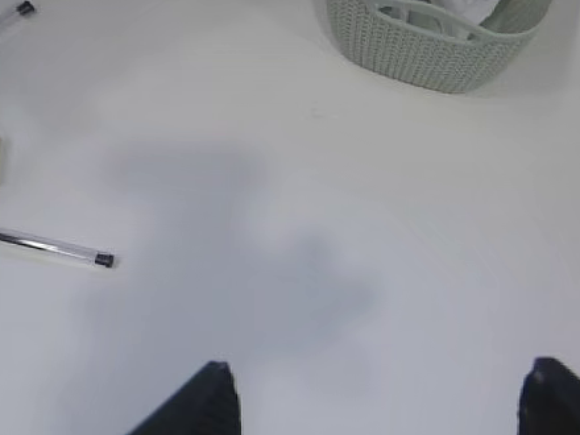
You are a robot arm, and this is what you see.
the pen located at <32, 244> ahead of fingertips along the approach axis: 27 centimeters
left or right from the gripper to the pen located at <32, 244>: left
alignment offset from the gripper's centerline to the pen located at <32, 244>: 21 centimeters left, 9 centimeters down
